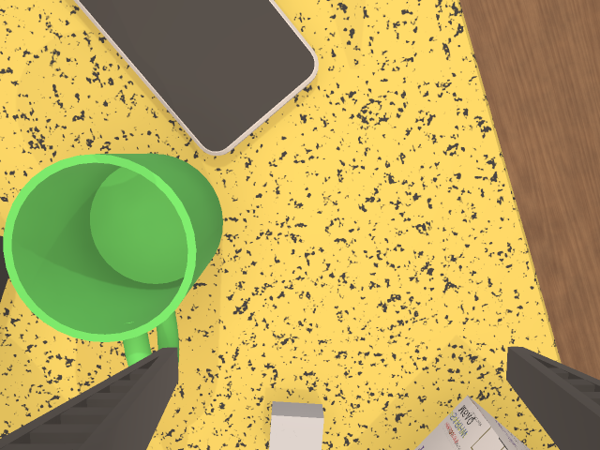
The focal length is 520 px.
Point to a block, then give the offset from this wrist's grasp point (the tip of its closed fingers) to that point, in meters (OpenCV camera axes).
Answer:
(296,426), offset (-0.013, 0.066, 0.129)

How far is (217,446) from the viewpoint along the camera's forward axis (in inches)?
11.06

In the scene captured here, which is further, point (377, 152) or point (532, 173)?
point (532, 173)

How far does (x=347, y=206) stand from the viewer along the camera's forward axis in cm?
26.4

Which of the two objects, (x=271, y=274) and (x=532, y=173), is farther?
(x=532, y=173)

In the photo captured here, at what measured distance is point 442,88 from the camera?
10.12 inches

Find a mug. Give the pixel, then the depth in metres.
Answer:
(112,246), 0.260 metres

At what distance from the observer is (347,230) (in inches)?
10.47

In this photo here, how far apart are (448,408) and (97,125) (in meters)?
0.235

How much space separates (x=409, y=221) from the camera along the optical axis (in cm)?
26.6

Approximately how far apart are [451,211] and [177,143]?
0.467 ft

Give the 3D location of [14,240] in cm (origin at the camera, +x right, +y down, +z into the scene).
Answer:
(-10.3, 0.6, 18.7)

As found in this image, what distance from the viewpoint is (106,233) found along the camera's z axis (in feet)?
0.851

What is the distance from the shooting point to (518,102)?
3.518 feet

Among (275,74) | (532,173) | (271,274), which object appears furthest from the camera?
(532,173)

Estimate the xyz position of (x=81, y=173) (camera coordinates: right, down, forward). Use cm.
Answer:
(-8.9, -2.1, 21.2)

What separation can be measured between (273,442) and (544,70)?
3.418ft

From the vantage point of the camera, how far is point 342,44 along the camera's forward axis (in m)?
0.253

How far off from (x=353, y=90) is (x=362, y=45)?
0.86 inches
